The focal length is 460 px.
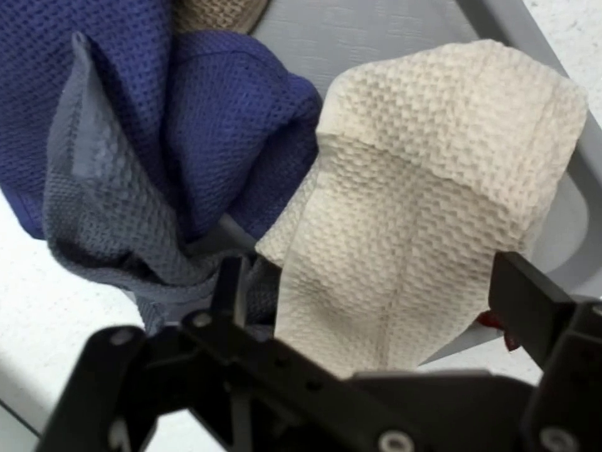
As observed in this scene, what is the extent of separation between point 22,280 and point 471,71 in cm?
38.7

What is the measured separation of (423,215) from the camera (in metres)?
0.188

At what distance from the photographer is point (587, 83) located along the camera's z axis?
220mm

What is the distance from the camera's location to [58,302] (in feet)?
1.281

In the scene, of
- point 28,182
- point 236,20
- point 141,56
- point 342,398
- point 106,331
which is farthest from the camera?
point 28,182

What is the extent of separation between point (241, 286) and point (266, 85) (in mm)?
119

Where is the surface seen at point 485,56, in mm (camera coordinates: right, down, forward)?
(68, -62, 170)

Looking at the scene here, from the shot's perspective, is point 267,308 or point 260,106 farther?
point 267,308

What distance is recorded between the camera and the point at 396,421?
74 millimetres

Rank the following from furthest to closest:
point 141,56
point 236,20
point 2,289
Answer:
point 2,289
point 236,20
point 141,56

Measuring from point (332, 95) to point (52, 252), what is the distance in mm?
164

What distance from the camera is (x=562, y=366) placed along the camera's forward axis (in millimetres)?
89

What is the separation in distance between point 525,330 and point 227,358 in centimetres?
9.3

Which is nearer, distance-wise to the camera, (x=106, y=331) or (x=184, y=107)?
(x=106, y=331)

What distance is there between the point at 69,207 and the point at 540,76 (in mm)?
231

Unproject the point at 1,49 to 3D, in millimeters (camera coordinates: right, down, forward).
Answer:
(-140, -82, 207)

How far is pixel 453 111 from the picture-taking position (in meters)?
0.171

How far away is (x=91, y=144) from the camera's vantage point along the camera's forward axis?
0.181 m

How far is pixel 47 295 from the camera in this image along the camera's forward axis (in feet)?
1.276

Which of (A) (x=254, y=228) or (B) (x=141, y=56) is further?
(A) (x=254, y=228)

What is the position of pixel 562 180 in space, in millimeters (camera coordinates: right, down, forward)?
(135, -24, 242)

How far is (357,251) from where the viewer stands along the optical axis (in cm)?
20.9

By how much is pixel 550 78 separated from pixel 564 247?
0.124 meters
